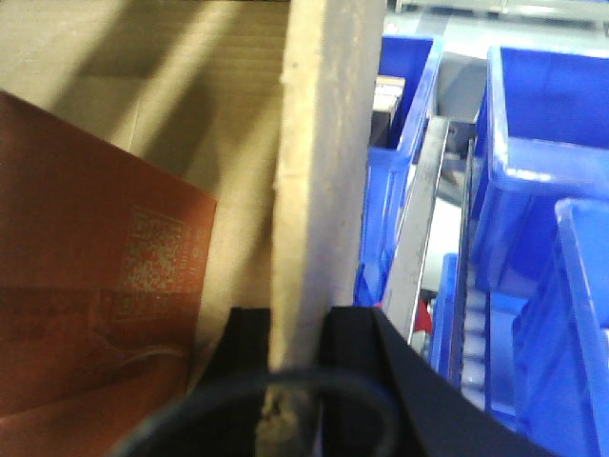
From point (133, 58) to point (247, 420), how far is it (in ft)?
0.917

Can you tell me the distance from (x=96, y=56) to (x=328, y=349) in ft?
0.935

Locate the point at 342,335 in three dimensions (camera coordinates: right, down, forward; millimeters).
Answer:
(8, 25, 98)

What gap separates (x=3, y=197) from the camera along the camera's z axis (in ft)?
0.413

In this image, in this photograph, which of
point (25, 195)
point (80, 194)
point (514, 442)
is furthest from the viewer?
point (80, 194)

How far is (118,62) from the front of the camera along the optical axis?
305mm

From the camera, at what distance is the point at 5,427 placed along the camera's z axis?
135 mm

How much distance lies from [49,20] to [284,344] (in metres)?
0.329

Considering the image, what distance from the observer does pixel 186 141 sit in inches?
11.09

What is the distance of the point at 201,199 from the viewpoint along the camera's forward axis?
24.9 cm

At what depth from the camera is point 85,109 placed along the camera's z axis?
0.300 meters

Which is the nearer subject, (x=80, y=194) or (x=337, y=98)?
(x=337, y=98)

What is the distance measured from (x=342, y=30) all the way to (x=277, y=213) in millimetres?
47

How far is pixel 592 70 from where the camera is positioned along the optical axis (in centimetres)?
78.2

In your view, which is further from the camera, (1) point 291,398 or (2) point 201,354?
(2) point 201,354

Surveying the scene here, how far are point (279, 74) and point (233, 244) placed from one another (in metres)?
0.106

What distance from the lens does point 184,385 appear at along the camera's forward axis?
23.9 cm

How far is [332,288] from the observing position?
117 millimetres

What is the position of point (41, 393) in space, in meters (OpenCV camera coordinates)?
(-0.086, 0.058, 0.155)

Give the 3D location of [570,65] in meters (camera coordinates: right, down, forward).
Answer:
(0.439, -0.247, 0.786)

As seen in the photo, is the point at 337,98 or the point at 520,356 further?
the point at 520,356

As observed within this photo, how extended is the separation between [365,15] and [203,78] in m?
0.171

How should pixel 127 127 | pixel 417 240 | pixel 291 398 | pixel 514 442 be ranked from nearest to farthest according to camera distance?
1. pixel 514 442
2. pixel 291 398
3. pixel 127 127
4. pixel 417 240
